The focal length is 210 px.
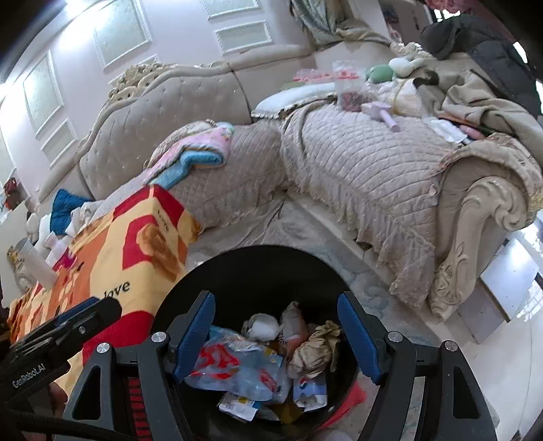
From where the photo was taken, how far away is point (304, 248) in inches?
34.10

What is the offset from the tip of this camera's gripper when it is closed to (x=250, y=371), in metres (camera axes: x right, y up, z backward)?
(-0.026, -0.111, -0.073)

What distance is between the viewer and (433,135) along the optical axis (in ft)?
1.470

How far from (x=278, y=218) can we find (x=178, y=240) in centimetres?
64.9

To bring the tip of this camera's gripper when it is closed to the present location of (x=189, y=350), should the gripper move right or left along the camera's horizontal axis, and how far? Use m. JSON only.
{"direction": "left", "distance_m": 0.036}

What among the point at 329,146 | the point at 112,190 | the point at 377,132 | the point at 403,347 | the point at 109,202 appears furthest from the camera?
the point at 112,190

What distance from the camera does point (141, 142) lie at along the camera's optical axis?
118.5 cm

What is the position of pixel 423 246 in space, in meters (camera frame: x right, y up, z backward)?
(0.370, -0.013, -0.420)

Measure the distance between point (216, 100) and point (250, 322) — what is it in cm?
155.6

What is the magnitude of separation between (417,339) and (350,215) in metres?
0.490

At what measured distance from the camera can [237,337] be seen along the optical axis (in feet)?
0.794

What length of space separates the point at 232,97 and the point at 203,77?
28.8cm

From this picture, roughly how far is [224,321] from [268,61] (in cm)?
185.4

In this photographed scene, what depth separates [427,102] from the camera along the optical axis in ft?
1.677

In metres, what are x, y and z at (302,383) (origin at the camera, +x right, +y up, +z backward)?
(0.037, -0.176, -0.213)

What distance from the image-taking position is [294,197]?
1.135 metres

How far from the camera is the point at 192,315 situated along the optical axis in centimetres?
8.9

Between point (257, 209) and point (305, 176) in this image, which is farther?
point (257, 209)

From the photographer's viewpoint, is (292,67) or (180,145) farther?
(292,67)

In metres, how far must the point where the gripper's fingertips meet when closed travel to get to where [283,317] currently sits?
0.166

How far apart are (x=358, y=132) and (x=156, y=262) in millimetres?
672

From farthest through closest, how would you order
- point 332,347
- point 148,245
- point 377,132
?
point 377,132 > point 148,245 > point 332,347

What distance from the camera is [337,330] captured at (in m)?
0.224

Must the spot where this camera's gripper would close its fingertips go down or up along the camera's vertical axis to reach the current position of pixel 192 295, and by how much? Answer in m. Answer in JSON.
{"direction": "down", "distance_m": 0.027}

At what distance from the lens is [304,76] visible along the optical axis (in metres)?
1.122

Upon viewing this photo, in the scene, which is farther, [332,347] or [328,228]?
[328,228]

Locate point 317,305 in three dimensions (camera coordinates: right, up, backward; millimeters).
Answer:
(56, -82, -251)
